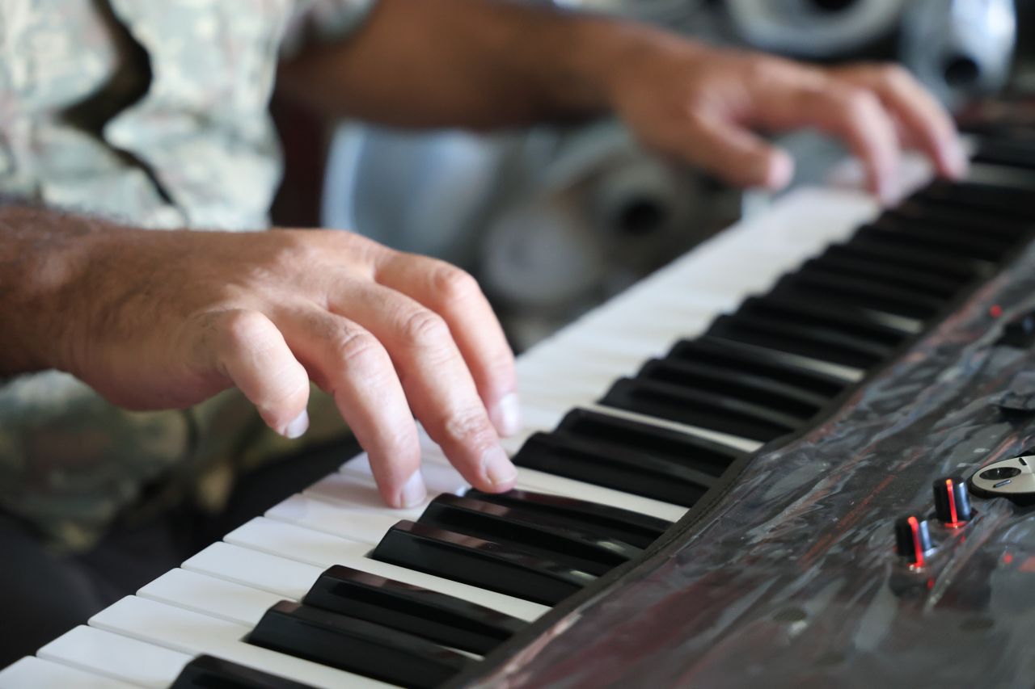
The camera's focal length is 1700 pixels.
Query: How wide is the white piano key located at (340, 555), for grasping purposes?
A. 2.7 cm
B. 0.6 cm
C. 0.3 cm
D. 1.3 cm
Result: A
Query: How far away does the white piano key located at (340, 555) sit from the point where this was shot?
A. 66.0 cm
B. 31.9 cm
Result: A
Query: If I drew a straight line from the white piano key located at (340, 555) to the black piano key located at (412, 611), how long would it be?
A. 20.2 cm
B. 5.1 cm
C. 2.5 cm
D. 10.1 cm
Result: B
